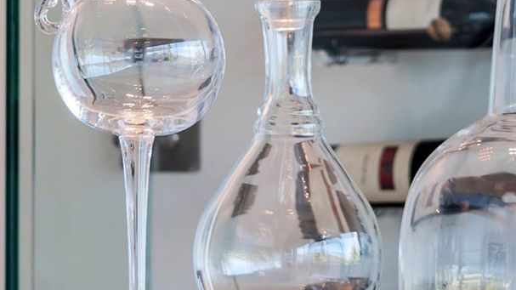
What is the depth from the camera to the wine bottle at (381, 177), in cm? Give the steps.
Opposite edges: (333, 147), (441, 141)
Physical size across the line of sight ≈ 12.4 cm
Apparent size = √((441 − 333)² + (147 − 141)²) = 108 px
Focal length ≈ 3800 px
Distance from the camera = focal length × physical size / apparent size = 3800 × 12.4 / 108 = 436.3 cm
